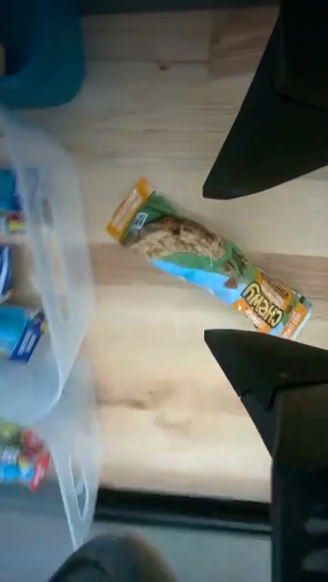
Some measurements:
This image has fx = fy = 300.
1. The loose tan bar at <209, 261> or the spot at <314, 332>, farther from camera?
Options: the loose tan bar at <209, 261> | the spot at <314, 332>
the spot at <314, 332>
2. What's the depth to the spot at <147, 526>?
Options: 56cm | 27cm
27cm
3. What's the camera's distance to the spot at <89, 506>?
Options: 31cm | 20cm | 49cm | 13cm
20cm
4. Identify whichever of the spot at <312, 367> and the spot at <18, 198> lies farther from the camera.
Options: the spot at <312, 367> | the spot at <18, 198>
the spot at <18, 198>
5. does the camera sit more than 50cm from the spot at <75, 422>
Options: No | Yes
No
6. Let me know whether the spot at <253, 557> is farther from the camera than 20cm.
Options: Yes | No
Yes
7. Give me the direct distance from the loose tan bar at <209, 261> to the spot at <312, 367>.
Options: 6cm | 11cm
11cm
